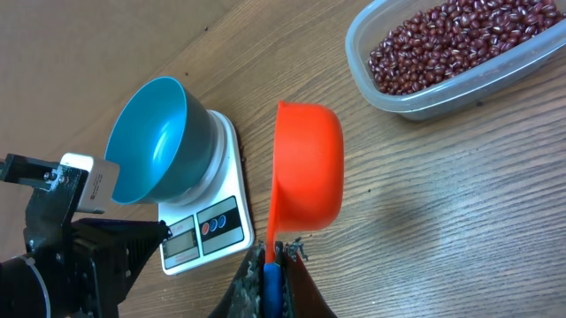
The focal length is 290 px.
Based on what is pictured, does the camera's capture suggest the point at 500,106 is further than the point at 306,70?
No

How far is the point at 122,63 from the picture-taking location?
597 mm

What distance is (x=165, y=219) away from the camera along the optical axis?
403mm

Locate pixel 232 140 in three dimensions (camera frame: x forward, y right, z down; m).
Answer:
(0.378, -0.064, -0.022)

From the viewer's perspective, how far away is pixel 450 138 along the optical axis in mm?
256

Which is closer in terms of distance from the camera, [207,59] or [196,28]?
[207,59]

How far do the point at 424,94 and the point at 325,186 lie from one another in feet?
0.466

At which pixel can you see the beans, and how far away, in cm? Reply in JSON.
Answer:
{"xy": [451, 44], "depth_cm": 23.8}

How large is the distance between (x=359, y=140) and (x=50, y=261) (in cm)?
28.2

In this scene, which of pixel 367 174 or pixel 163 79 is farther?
pixel 163 79

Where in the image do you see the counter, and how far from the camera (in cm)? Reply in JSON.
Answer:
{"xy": [460, 220], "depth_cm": 23.3}

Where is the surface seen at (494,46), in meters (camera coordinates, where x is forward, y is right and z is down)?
(0.221, 0.166, -0.086)

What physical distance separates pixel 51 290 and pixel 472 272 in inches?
11.99

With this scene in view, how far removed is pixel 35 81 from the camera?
0.601 meters

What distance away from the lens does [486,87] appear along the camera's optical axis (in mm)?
218

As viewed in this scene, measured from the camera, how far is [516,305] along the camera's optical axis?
0.654 ft

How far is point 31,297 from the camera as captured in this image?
185 millimetres

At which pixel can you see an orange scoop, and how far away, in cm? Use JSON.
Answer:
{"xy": [308, 163], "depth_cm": 11.1}

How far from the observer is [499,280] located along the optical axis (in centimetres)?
20.8

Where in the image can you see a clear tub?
[442,100]

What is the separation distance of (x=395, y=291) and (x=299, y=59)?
0.298m
